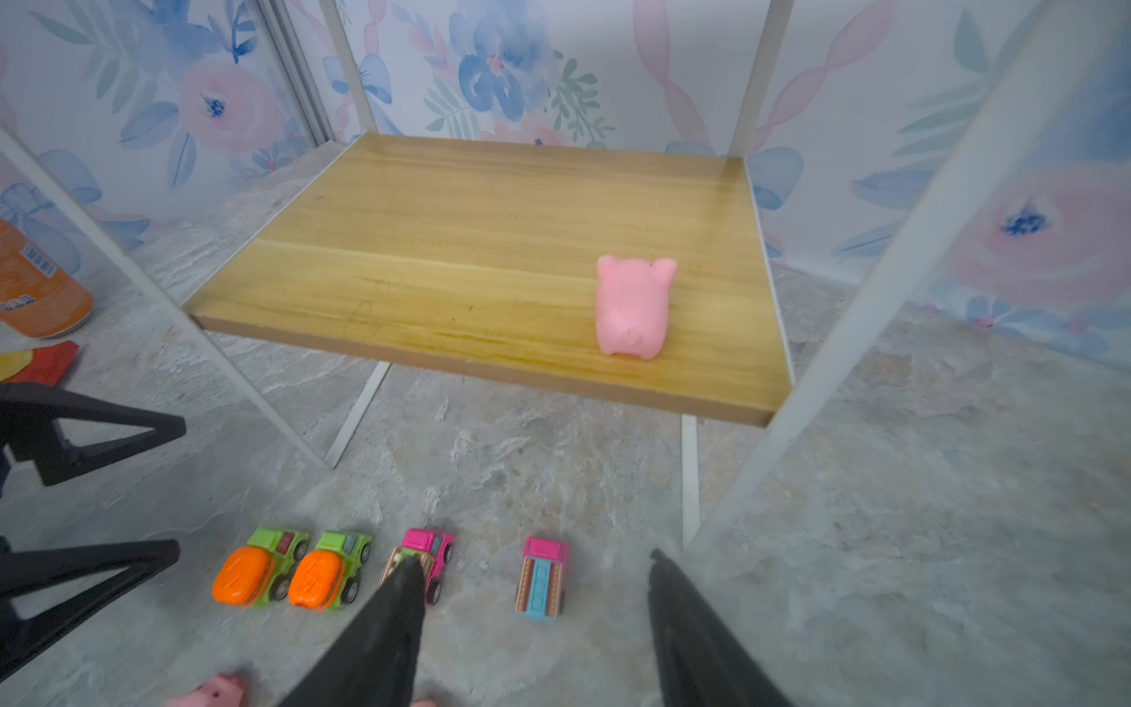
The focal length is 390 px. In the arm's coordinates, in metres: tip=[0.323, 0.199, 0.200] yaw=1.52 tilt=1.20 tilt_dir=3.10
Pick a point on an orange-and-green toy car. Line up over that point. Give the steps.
Orange-and-green toy car: pixel (253, 580)
Spot straight below the gripper: (542, 669)
Error right in the image: about -0.176 m
Error up in the image: about 0.041 m
Image right, in the arm's axes = (cos(yaw), sin(yaw)) = (cos(1.52), sin(1.52)) = (0.051, 0.999)
Image up, in the arm's axes = (-sin(yaw), cos(yaw)) = (-0.999, 0.051)
Move = error right * image right + error up * image up = -0.176 * (0.051, 0.999) + 0.041 * (-0.999, 0.051) = (-0.050, -0.174) m
New position = tip + move = (0.323, 0.199) + (-0.050, -0.174) = (0.273, 0.025) m
Length of the move = sqrt((-0.050)^2 + (-0.174)^2) = 0.181 m
Lined up before moving (within 0.02 m)? 0.181 >= 0.02, so no
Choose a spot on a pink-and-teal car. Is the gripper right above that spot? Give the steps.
Pink-and-teal car: pixel (539, 597)
Spot straight below the gripper: (542, 669)
Error right in the image: about 0.000 m
Error up in the image: about 0.028 m
Image right, in the arm's axes = (cos(yaw), sin(yaw)) = (cos(1.52), sin(1.52)) = (0.051, 0.999)
Image up, in the arm's axes = (-sin(yaw), cos(yaw)) = (-0.999, 0.051)
Move = error right * image right + error up * image up = 0.000 * (0.051, 0.999) + 0.028 * (-0.999, 0.051) = (-0.028, 0.001) m
New position = tip + move = (0.323, 0.199) + (-0.028, 0.001) = (0.295, 0.200) m
Length of the move = sqrt((-0.028)^2 + 0.001^2) = 0.028 m
Lined up (within 0.02 m)? 0.028 >= 0.02, so no
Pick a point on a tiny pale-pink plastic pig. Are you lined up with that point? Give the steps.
Tiny pale-pink plastic pig: pixel (634, 286)
Spot straight below the gripper: (542, 669)
Error right in the image: about 0.042 m
Error up in the image: about 0.098 m
Image right, in the arm's axes = (cos(yaw), sin(yaw)) = (cos(1.52), sin(1.52)) = (0.051, 0.999)
Image up, in the arm's axes = (-sin(yaw), cos(yaw)) = (-0.999, 0.051)
Move = error right * image right + error up * image up = 0.042 * (0.051, 0.999) + 0.098 * (-0.999, 0.051) = (-0.096, 0.047) m
New position = tip + move = (0.323, 0.199) + (-0.096, 0.047) = (0.227, 0.246) m
Length of the move = sqrt((-0.096)^2 + 0.047^2) = 0.107 m
Lined up (within 0.02 m)? 0.107 >= 0.02, so no
